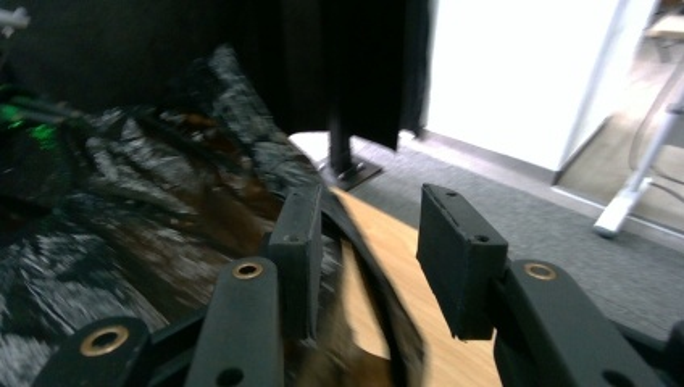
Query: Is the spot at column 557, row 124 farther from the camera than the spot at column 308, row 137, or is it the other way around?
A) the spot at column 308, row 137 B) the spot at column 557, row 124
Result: A)
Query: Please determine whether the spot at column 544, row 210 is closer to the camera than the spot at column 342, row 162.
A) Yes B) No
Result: A)
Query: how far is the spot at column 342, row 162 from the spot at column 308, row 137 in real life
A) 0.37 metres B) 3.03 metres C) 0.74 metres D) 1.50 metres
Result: A)
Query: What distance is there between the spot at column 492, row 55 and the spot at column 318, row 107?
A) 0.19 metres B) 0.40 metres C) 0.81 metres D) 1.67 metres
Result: C)
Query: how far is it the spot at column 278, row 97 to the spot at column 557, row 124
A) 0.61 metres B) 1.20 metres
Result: B)
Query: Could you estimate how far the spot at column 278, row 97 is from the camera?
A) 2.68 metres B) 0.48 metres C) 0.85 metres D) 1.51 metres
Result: D)
